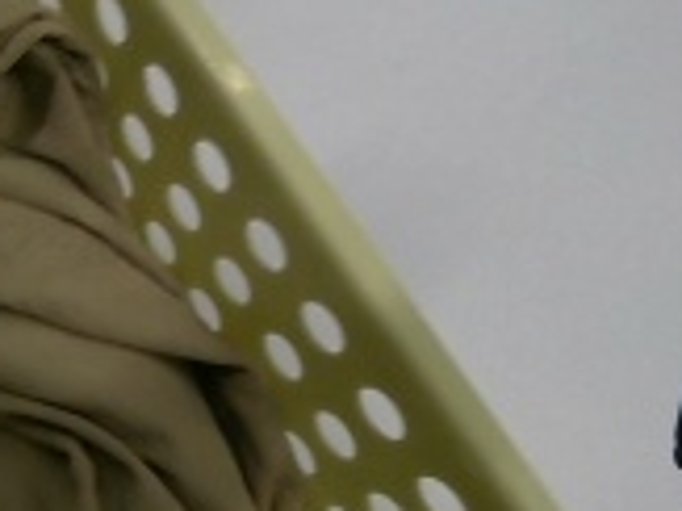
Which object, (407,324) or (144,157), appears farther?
(144,157)

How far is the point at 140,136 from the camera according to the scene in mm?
156

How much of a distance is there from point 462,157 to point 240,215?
12.6cm

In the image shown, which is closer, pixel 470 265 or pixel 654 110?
pixel 470 265

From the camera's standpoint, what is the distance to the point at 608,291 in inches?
10.25

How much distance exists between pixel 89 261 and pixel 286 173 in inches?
1.55

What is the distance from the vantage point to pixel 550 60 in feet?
0.929

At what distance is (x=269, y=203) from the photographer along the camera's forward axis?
13.7 cm

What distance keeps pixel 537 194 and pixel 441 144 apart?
1.17 inches

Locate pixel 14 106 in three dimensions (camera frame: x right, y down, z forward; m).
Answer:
(-0.056, -0.026, 0.149)

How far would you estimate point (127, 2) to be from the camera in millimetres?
141

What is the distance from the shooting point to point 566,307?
253mm

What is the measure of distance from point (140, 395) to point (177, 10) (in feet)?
0.200

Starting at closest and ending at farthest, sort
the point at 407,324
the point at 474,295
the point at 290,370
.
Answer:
the point at 407,324 < the point at 290,370 < the point at 474,295

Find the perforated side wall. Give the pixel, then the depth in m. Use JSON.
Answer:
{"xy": [278, 295], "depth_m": 0.146}

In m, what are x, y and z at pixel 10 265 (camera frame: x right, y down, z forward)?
(-0.054, 0.002, 0.142)

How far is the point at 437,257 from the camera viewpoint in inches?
9.61

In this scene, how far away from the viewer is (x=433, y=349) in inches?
5.17
